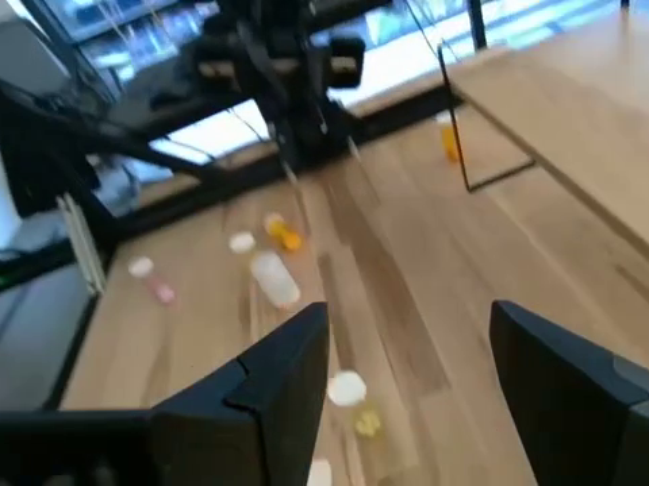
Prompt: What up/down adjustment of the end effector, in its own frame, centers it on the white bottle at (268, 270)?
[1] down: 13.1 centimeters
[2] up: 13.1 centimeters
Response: 1

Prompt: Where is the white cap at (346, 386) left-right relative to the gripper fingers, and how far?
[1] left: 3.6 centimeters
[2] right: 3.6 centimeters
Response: 1

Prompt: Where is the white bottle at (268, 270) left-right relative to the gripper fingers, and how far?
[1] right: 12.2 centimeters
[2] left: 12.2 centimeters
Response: 2

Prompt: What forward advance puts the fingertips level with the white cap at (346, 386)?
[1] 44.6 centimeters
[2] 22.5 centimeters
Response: 2

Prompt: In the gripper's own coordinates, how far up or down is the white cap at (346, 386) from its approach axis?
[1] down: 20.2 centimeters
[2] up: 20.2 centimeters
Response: 1

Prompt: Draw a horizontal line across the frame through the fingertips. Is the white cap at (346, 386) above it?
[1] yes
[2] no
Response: 2

